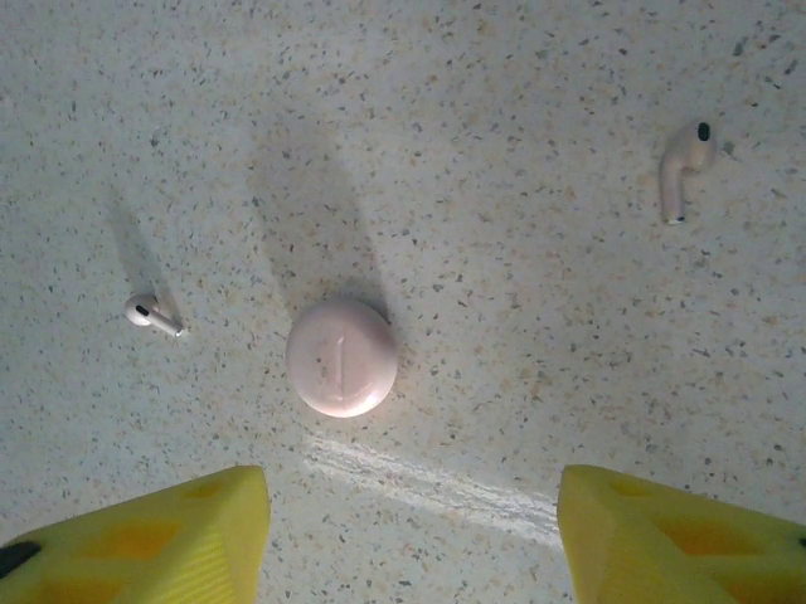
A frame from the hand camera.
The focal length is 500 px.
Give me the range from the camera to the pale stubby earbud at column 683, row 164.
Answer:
15.9 cm
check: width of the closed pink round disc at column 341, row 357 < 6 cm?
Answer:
Yes
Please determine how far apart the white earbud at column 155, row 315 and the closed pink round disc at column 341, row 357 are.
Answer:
11.4 cm
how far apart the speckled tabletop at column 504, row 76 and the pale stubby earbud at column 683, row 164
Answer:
7.2 cm
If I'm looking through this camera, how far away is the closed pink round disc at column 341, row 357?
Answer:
19.5 cm
